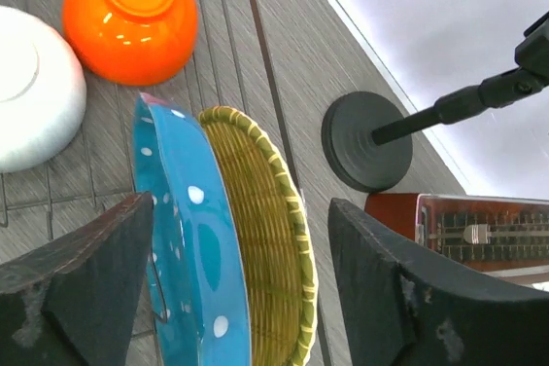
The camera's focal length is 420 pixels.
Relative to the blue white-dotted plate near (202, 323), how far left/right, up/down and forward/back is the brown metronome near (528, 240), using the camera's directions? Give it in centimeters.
right 22.1 cm / up 0.1 cm / forward 14.7 cm

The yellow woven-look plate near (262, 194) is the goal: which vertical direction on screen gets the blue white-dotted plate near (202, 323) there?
up

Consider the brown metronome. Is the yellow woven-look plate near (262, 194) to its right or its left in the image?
left

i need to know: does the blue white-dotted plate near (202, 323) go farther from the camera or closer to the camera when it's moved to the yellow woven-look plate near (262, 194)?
farther

